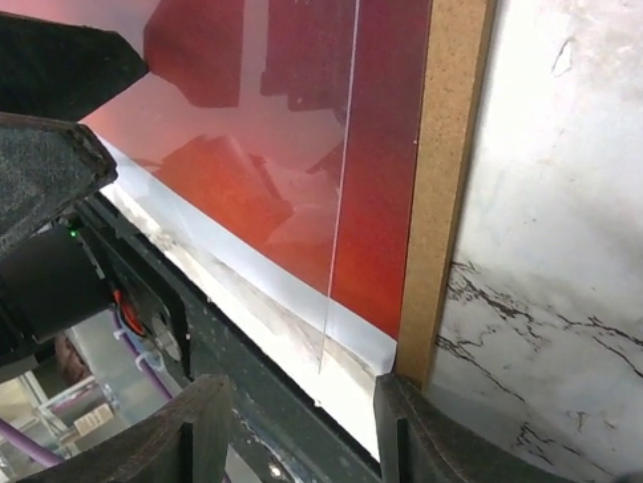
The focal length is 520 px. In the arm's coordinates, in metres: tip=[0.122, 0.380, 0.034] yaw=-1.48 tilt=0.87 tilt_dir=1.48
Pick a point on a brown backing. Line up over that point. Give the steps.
Brown backing: at (461, 16)
Where the gripper would land: (358, 348)
Offset right in the picture: about 0.023 m
Offset up in the picture: about 0.094 m
Picture right, in the arm's axes = (cos(yaw), sin(yaw)) = (cos(-1.48), sin(-1.48)) = (0.091, -0.996)
Picture up, in the arm's axes = (-sin(yaw), cos(yaw)) = (0.996, 0.091)
Move = offset right * picture right + offset up * picture up = 0.023 * (0.091, -0.996) + 0.094 * (0.996, 0.091) = (0.096, -0.014) m
Target = tip + move = (0.122, 0.380) + (0.096, -0.014) = (0.218, 0.366) m
Length of the move = sqrt(0.096^2 + (-0.014)^2) = 0.097 m
Lined up to begin with (within 0.02 m)? 0.097 >= 0.02, so no
